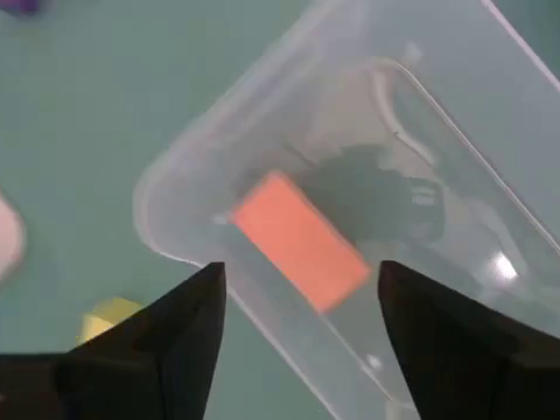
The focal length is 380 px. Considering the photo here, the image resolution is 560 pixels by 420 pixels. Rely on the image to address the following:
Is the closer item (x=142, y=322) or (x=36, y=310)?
(x=142, y=322)

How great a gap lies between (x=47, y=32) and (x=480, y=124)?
0.848 ft

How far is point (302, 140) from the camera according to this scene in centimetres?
21.2

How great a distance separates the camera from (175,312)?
7.2cm

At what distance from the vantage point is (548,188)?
0.634 ft

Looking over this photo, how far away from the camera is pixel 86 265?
0.250 meters

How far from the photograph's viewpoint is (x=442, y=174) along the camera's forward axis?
0.661 feet

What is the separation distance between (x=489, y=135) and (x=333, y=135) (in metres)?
0.078

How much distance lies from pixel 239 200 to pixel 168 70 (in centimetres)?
8.7

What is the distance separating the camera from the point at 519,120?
19.1 centimetres

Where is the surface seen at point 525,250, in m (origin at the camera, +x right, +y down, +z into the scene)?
(0.127, 0.021, 0.200)

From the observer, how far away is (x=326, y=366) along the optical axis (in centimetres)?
22.9

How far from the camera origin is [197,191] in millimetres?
228

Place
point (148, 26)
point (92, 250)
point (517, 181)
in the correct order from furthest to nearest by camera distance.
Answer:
point (92, 250) > point (148, 26) > point (517, 181)

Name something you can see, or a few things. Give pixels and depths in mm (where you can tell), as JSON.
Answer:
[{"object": "salmon-orange block", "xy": [300, 239], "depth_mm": 176}, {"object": "clear tray", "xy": [543, 268]}]

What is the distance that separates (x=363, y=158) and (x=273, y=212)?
0.209 ft

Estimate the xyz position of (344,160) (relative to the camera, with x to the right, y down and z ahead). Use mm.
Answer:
(35, -27, 210)

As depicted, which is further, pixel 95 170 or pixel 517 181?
pixel 95 170
